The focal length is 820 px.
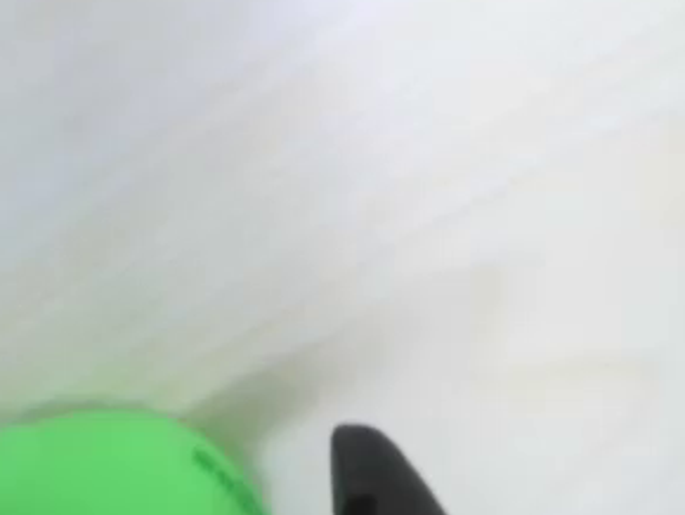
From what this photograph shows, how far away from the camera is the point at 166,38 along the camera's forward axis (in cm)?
13.8

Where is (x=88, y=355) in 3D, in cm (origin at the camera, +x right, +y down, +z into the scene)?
(-4.3, 1.7, 13.6)

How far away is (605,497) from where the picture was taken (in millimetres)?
158

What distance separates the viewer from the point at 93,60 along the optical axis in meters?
0.135

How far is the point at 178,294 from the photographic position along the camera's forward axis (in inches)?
5.48

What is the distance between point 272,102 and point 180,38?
2.0 centimetres

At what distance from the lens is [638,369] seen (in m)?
0.160

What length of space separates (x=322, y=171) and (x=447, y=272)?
1.12 inches

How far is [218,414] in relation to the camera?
0.466 feet

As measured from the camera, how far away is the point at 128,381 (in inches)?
5.44

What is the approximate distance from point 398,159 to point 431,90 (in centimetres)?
1.4

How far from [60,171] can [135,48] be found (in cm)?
2.5

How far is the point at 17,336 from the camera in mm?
133

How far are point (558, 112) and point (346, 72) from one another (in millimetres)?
39

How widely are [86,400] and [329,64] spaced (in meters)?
0.073

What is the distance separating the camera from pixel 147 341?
13.9 cm

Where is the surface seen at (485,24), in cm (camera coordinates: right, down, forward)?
(2.5, -4.2, 15.3)

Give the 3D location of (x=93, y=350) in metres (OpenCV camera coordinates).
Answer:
(-0.042, 0.016, 0.136)
